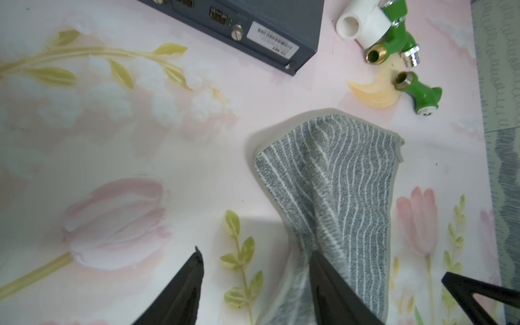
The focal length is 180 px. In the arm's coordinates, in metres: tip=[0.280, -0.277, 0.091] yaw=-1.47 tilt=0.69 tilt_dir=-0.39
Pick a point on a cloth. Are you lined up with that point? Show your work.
Cloth: pixel (327, 169)
Spot straight below the gripper: (226, 228)
Error right in the picture ≈ 0.105 m
Error up in the picture ≈ 0.052 m
Picture right, in the arm's axes = (cos(yaw), sin(yaw)) = (cos(-1.47), sin(-1.47)) = (0.101, -0.995)
Picture up, in the arm's axes = (-sin(yaw), cos(yaw)) = (0.995, 0.101)
Move = error right · picture right + error up · picture up = 0.105 · (0.101, -0.995) + 0.052 · (0.995, 0.101) = (0.062, -0.099) m
New position = tip + move = (0.280, -0.277) + (0.062, -0.099) = (0.342, -0.376) m
Distance to move = √(0.062² + (-0.099)²) = 0.117 m
Lined up (within 0.02 m)? 0.117 ≥ 0.02, so no
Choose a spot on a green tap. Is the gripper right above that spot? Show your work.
Green tap: pixel (426, 96)
Spot straight below the gripper: (226, 228)
Error right in the picture ≈ 0.301 m
Error up in the picture ≈ 0.162 m
Picture right, in the arm's axes = (cos(yaw), sin(yaw)) = (cos(-1.47), sin(-1.47)) = (0.101, -0.995)
Picture up, in the arm's axes = (-sin(yaw), cos(yaw)) = (0.995, 0.101)
Move = error right · picture right + error up · picture up = 0.301 · (0.101, -0.995) + 0.162 · (0.995, 0.101) = (0.192, -0.283) m
New position = tip + move = (0.280, -0.277) + (0.192, -0.283) = (0.472, -0.560) m
Distance to move = √(0.192² + (-0.283)²) = 0.342 m
Lined up (within 0.02 m)? 0.342 ≥ 0.02, so no
